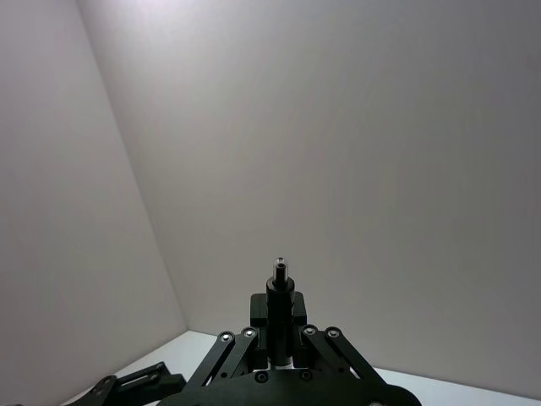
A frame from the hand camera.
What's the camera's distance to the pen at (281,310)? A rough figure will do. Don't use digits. One hundred forty-five millimetres
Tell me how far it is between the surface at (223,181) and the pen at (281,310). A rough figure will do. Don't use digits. Five hundred fifty-two millimetres
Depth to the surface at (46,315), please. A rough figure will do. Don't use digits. Seven hundred forty millimetres
